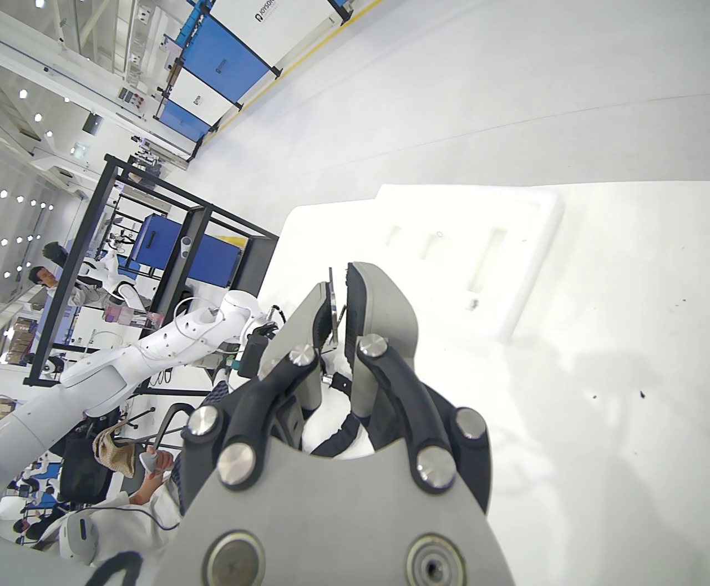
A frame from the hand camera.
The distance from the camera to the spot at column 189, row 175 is 17.8 feet.
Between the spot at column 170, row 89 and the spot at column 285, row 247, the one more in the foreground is the spot at column 285, row 247.
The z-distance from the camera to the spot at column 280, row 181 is 7.8 feet.
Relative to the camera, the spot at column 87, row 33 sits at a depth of 11.0 feet.
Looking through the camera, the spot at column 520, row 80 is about 3.5 feet away.
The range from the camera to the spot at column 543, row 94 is 3.2 feet.
